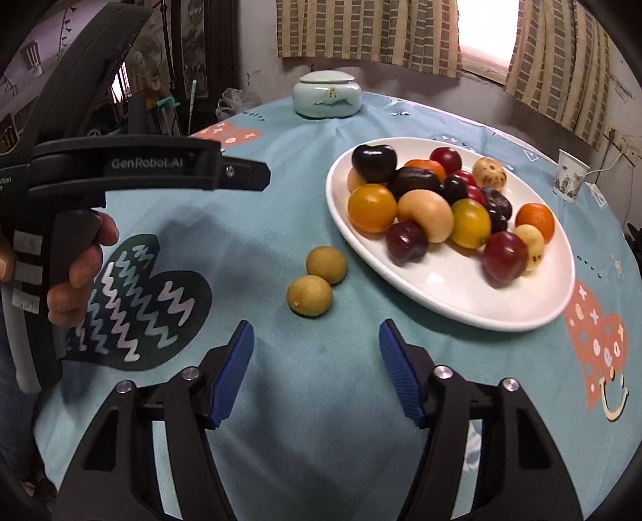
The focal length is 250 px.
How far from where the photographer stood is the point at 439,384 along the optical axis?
0.224ft

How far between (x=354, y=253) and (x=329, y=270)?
3.4 cm

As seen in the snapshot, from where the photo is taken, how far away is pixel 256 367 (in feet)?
0.428

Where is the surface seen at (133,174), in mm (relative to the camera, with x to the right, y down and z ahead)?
(-69, -33, 69)

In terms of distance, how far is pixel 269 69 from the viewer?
1.095 metres

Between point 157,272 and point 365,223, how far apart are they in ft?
0.560

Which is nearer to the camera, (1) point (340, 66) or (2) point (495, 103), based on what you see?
(2) point (495, 103)

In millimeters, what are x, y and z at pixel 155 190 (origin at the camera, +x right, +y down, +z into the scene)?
(-209, -91, 257)

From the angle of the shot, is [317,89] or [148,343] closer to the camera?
[148,343]

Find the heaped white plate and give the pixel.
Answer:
(454, 305)

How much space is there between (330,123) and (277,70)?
1.142 meters

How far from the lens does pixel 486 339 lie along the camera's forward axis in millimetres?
132

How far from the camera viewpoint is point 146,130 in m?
1.368

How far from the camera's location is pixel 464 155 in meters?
0.254

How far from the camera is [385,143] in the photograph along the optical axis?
258 millimetres

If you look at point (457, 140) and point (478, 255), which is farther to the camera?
point (457, 140)

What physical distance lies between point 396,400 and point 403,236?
10.6cm

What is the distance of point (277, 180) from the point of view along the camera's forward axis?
0.255 meters
